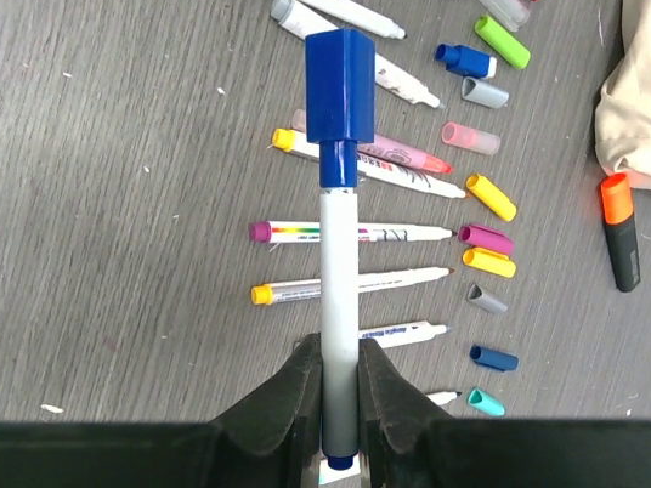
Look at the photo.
How wide is the small blue pen cap located at 341,54 where the fingers would close on it?
Answer:
Around 0.015 m
So how long's the small blue pen cap located at 341,54?
Answer:
Around 0.033 m
Which is nearest the camera out of the thin white pen located at 384,26 and the small blue pen cap located at 341,54?
Answer:
The small blue pen cap
What distance separates the orange cap located at 616,189 from the camera?
Answer:
Around 0.369 m
